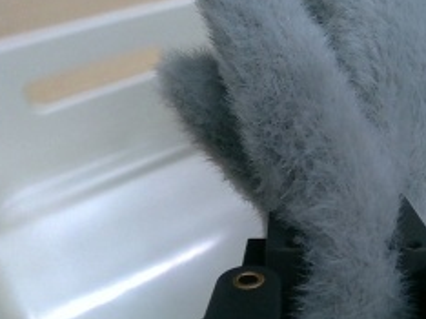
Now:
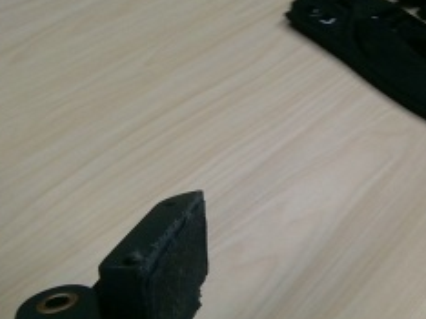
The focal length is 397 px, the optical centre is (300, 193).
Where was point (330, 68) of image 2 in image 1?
out of view
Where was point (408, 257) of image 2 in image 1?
out of view
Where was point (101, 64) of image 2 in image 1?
hidden
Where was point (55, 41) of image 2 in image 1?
out of view
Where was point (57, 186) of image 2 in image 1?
hidden
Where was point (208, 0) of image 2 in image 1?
out of view
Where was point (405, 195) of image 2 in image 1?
out of view
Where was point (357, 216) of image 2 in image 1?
out of view
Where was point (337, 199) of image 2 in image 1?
out of view
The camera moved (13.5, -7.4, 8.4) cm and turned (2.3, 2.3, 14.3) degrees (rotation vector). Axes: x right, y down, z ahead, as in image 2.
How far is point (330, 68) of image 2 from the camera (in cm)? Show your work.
In image 1: out of view, so can't triangulate
Estimated depth ≈ 32.6 cm
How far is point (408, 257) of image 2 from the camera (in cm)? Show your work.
In image 1: out of view, so can't triangulate
Estimated depth ≈ 24.4 cm
